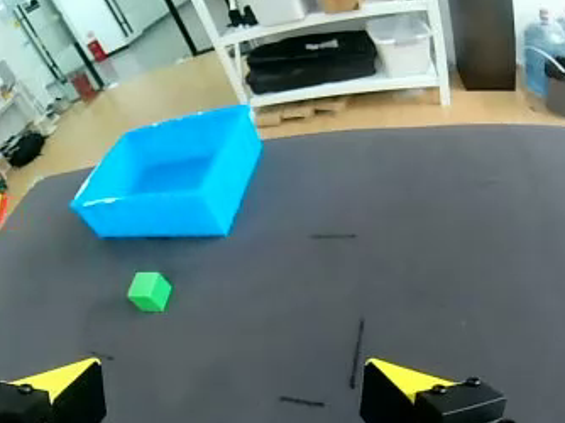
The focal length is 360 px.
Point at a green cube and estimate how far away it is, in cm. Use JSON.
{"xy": [149, 291], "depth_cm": 35.3}
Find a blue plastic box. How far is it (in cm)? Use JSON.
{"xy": [175, 176], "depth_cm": 52.9}
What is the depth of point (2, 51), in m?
3.410
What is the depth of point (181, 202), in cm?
37.2
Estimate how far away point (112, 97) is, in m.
3.520
